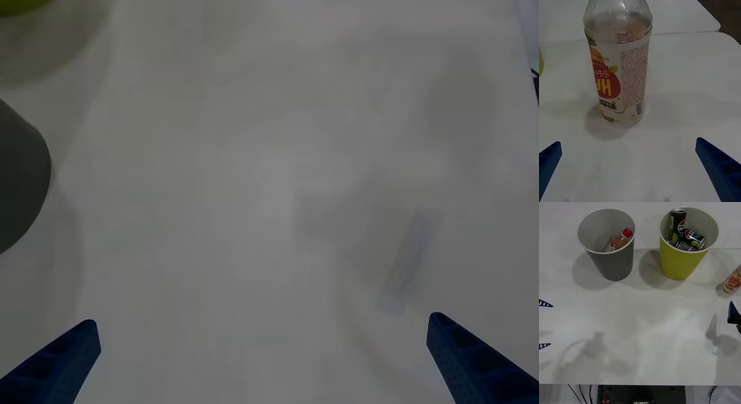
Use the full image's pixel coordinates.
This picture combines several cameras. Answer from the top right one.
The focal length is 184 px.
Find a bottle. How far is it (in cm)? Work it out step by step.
Position in the image: (618, 36)
Edges: (585, 34), (650, 34)
Apparent size = 650 − 585 = 65 px
Actual size ≈ 6.1 cm
Distance from the camera = focal length × actual size / apparent size = 184 × 6.1 / 65 = 17.3 cm
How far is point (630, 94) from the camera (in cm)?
21.5
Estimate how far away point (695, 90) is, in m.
0.308
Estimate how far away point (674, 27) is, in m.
0.454
